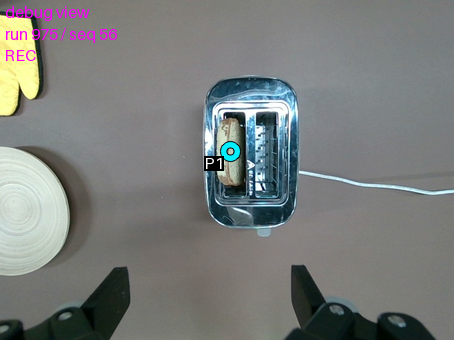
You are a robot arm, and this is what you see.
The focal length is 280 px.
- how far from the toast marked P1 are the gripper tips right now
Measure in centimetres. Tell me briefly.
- approx 26.6 cm
